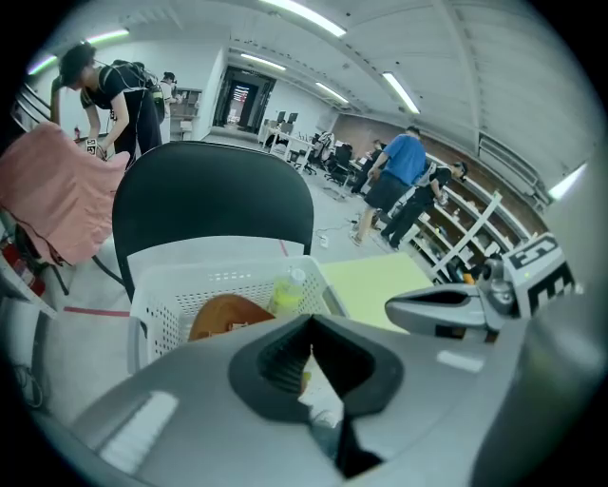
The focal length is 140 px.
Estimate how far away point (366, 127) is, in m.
4.11
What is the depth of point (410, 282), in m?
0.81
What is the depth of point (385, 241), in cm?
227.7
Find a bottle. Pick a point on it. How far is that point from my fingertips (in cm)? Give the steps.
Where the fingertips would meet: pixel (318, 309), depth ≈ 11.0 cm
Bottle: pixel (288, 291), depth ≈ 27.8 cm
Ahead = object depth - fingertip depth = 27.8 - 11.0 = 16.8 cm
Right of the fingertips ≈ -4.9 cm
Down from the fingertips ≈ 4.3 cm
Straight-line distance = sqrt(ahead^2 + right^2 + down^2) = sqrt(16.8^2 + (-4.9)^2 + 4.3^2) = 18.0 cm
